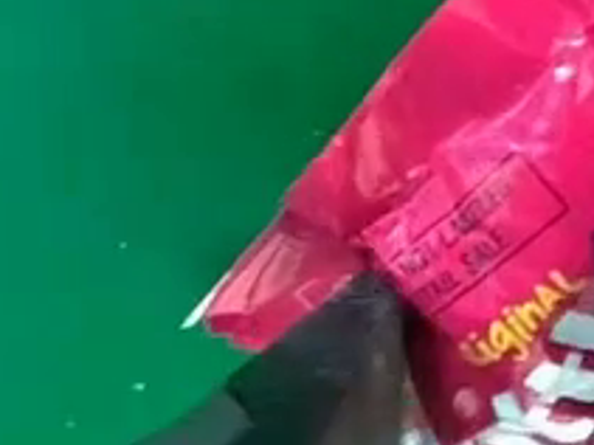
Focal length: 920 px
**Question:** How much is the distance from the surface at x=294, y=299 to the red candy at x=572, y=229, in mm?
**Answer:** 33 mm

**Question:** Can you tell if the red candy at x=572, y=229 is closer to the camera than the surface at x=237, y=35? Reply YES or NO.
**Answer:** YES

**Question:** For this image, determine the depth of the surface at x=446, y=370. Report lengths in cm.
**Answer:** 9.9 cm

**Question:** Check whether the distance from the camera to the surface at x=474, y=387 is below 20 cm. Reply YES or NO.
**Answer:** YES

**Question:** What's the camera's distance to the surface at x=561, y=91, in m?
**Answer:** 0.092 m

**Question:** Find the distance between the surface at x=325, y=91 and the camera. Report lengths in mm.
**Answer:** 126 mm

